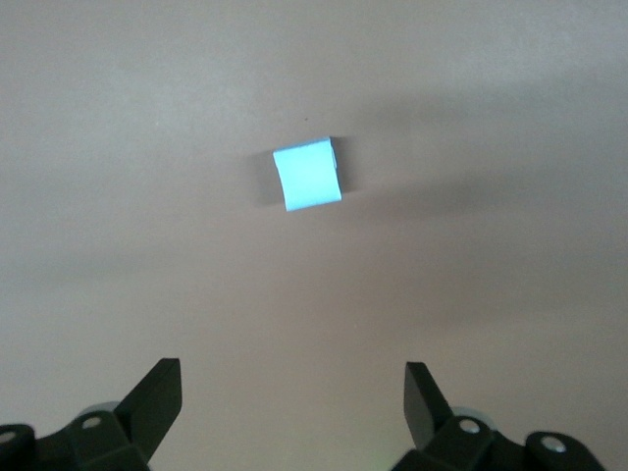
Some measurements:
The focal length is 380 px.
Prompt: how wide would u say the blue block located at (306,166) is
Response: 5.7 cm

